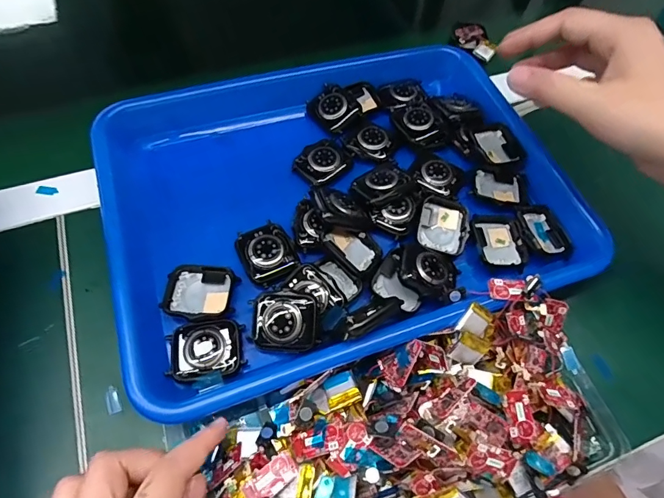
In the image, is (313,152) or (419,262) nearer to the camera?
(419,262)

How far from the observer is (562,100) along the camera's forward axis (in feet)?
0.849

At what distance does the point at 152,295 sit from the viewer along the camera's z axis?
268 mm

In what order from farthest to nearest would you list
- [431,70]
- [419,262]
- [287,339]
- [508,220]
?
1. [431,70]
2. [508,220]
3. [419,262]
4. [287,339]

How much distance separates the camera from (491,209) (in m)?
0.321

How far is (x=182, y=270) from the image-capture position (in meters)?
0.281

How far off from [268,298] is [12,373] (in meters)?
0.200

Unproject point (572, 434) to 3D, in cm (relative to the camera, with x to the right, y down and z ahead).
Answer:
(14.6, 11.2, 25.6)

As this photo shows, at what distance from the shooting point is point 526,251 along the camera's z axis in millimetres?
306

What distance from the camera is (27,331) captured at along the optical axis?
324 mm

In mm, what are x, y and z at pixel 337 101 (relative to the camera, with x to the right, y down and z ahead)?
(4, -123, 353)

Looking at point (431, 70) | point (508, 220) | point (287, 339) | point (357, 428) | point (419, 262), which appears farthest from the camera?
point (431, 70)

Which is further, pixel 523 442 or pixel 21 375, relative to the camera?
pixel 21 375

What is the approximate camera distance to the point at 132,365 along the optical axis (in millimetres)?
234

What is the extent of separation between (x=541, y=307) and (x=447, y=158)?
0.479 ft

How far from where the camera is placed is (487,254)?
0.311 meters

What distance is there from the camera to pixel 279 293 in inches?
10.28

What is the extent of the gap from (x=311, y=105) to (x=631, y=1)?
1.152 m

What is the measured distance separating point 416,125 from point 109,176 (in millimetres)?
236

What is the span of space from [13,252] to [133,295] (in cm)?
15.4

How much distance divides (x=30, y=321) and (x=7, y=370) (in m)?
0.044

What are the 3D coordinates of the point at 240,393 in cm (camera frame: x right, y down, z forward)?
(-5.1, 8.2, 23.8)

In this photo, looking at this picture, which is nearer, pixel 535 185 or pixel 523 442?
pixel 523 442
